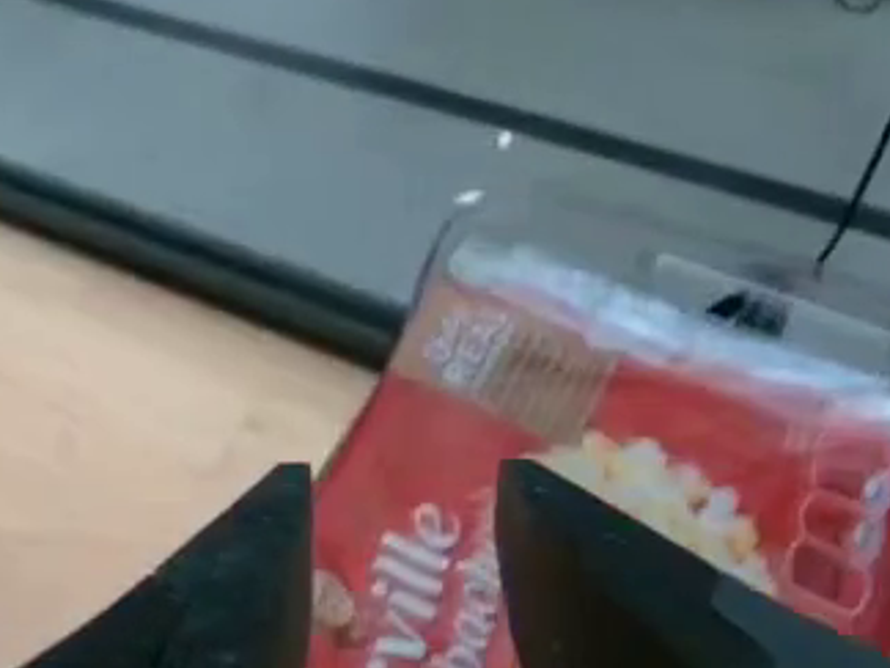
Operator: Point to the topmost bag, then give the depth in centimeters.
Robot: [701, 441], 17.4 centimetres
